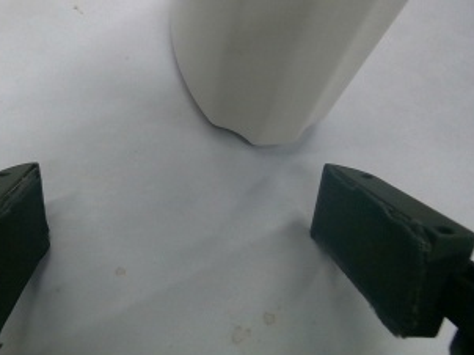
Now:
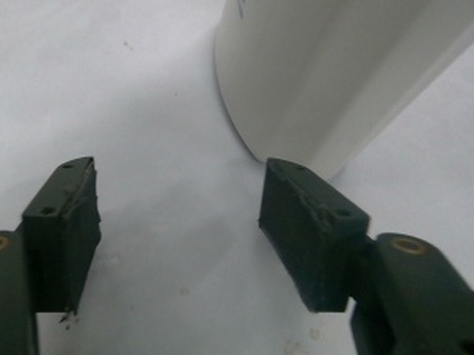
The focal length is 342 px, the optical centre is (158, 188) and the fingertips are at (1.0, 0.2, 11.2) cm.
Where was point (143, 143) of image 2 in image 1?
[87, 110]
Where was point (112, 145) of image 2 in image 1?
[53, 113]
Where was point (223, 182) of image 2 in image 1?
[173, 149]
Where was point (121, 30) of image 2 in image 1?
out of view
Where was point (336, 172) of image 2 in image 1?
[301, 134]
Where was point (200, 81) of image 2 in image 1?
[154, 44]
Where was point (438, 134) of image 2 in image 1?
[425, 92]
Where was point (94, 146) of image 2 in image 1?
[34, 114]
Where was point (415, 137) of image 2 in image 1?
[397, 96]
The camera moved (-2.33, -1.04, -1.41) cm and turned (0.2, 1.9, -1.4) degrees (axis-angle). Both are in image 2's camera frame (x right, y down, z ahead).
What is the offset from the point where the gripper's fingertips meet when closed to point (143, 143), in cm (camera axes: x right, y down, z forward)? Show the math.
In image 1: (87, 110)
Lens distortion: small
Corrected for the turn = (87, 110) rotated by (-0.2, -1.9, 1.4) degrees = (77, 109)
Disparity in x = 77 - 143 = -66 px
Pixels from centre = 77 - 158 = -81 px
Depth = (focal length · move right - pixels from centre · move ahead) / disparity = (342 · (-2.33) - (-81) · (-1.41)) / (-66) = (-796.86 - 114.21) / (-66) = -911.07 / (-66) = 13.8 cm
Right of the camera = (x - centre x) · depth / focal length = (143 - 158) · 13.8 / 342 = -0.6 cm
Down from the camera = (y - centre y) · depth / focal length = (143 - 188) · 13.8 / 342 = -1.8 cm
From the fingertips = (right, down, depth) - fingertips = (-0.6, -1.8, 13.8) - (1.0, 0.2, 11.2) = (-1.6, -2.0, 2.6) cm
Would the fingertips close on that exact spot? no
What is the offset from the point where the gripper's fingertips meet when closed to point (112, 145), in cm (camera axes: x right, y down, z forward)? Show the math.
In image 1: (53, 113)
Lens distortion: small
Corrected for the turn = (53, 113) rotated by (-0.2, -1.9, 1.4) degrees = (42, 111)
Disparity in x = 42 - 112 = -70 px
Pixels from centre = 42 - 158 = -116 px
Depth = (focal length · move right - pixels from centre · move ahead) / disparity = (342 · (-2.33) - (-116) · (-1.41)) / (-70) = (-796.86 - 163.56) / (-70) = -960.42 / (-70) = 13.7 cm
Right of the camera = (x - centre x) · depth / focal length = (112 - 158) · 13.7 / 342 = -1.8 cm
Down from the camera = (y - centre y) · depth / focal length = (145 - 188) · 13.7 / 342 = -1.7 cm
From the fingertips = (right, down, depth) - fingertips = (-1.8, -1.7, 13.7) - (1.0, 0.2, 11.2) = (-2.8, -1.9, 2.5) cm
Would the fingertips close on that exact spot? no
